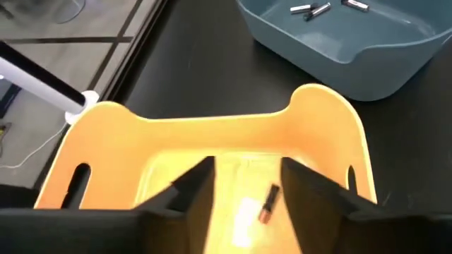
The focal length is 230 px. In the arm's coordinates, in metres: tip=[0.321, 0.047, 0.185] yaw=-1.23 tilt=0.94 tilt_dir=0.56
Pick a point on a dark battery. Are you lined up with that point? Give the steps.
Dark battery: pixel (268, 204)
Spot straight below the gripper: (282, 226)
Gap right in the image ≈ -0.012 m
Gap up in the image ≈ 0.022 m
Image right, in the arm's axes = (cos(yaw), sin(yaw)) = (cos(-1.23), sin(-1.23)) = (0.334, -0.942)
Image up, in the arm's axes = (-sin(yaw), cos(yaw)) = (0.942, 0.334)
Move = gap right × image right + gap up × image up = -0.012 × (0.334, -0.942) + 0.022 × (0.942, 0.334) = (0.017, 0.019) m
Target = tip + move = (0.321, 0.047) + (0.017, 0.019) = (0.338, 0.066) m
Distance to move = √(0.017² + 0.019²) = 0.025 m
Lined up (within 0.02 m)? 0.025 ≥ 0.02, so no
